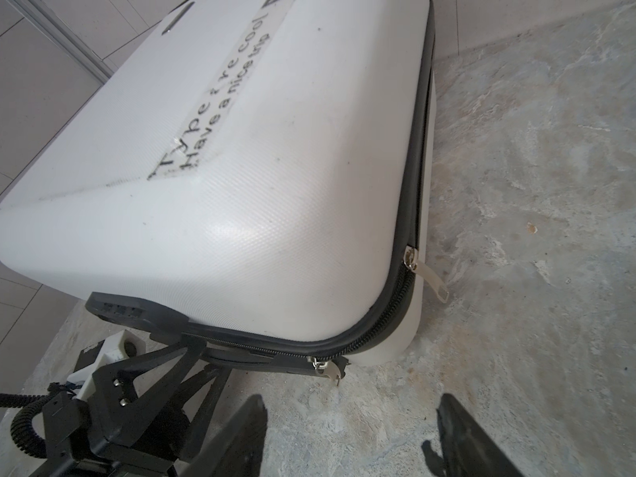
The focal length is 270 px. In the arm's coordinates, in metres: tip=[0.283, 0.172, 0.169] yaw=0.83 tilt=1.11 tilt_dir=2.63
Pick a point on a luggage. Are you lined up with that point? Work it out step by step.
Luggage: at (220, 206)
Where the gripper would land, going straight down: (422, 432)
Error right in the image: about -0.024 m
Error up in the image: about 0.056 m
Image right, in the arm's axes = (cos(yaw), sin(yaw)) = (cos(0.83), sin(0.83)) = (0.675, 0.738)
Image up, in the arm's axes = (-sin(yaw), cos(yaw)) = (-0.738, 0.675)
Move = error right * image right + error up * image up = -0.024 * (0.675, 0.738) + 0.056 * (-0.738, 0.675) = (-0.058, 0.020) m
Target = tip + move = (0.283, 0.172) + (-0.058, 0.020) = (0.225, 0.192) m
Length of the move = sqrt((-0.058)^2 + 0.020^2) = 0.061 m
Lined up (within 0.02 m)? 0.061 >= 0.02, so no
